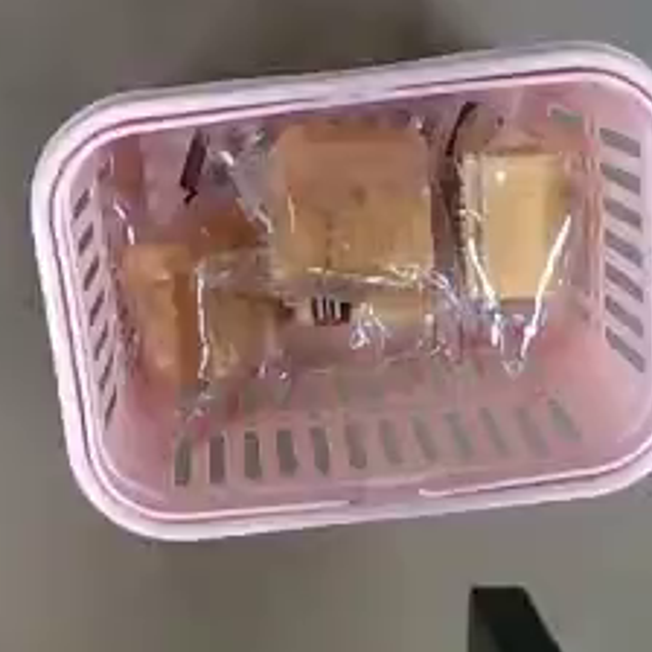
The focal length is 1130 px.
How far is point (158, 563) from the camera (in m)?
0.673
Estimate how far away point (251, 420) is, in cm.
57.0
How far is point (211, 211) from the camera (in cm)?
57.6
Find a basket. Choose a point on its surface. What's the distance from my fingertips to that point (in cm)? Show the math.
Where the fingertips would meet: at (151, 598), depth: about 15.6 cm
Basket: at (149, 458), depth: about 53.8 cm
Forward = object depth - fingertip depth = 53.8 - 15.6 = 38.2 cm
Right of the fingertips: about -2.2 cm
Down from the fingertips: about 6.7 cm
Distance = sqrt(forward^2 + right^2 + down^2) = sqrt(38.2^2 + (-2.2)^2 + 6.7^2) = 38.8 cm
